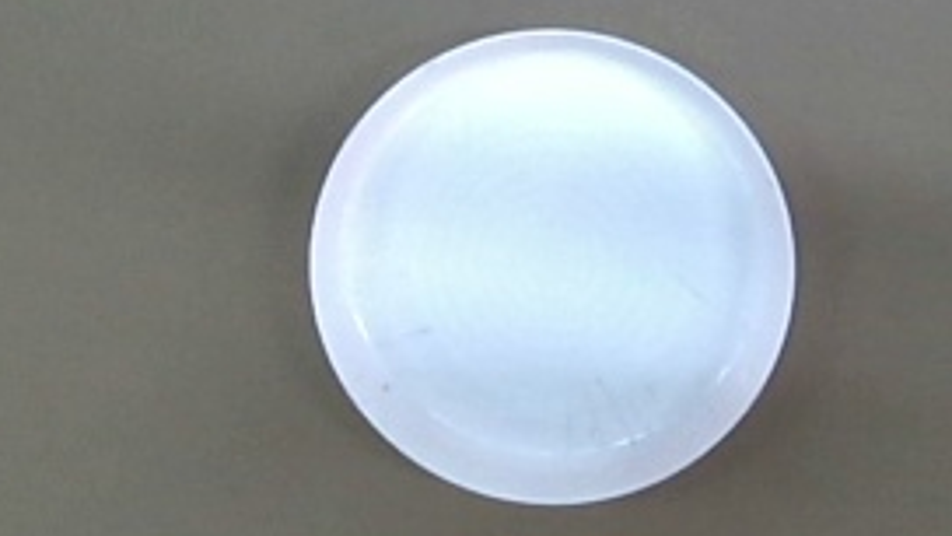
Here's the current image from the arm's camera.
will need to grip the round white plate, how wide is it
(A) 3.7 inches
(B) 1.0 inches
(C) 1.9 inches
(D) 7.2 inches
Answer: D
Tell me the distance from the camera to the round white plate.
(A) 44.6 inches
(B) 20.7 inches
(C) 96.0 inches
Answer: B
